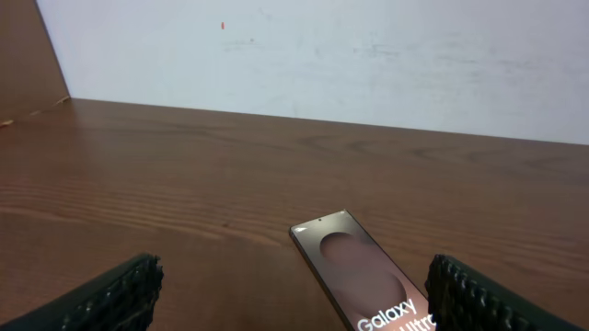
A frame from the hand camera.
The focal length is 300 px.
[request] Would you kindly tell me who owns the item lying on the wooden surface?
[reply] The photo can't tell me that.
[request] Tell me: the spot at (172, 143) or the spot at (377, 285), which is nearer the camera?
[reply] the spot at (377, 285)
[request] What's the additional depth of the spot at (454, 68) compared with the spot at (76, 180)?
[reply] 150mm
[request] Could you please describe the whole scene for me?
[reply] A flat, dark box with pale lettering and a round dark shape on its top lies on a brown wooden surface, with a pale wall behind it. Two black gripper fingers reach in from the lower left and lower right. The rest of the wooden surface is mostly bare.
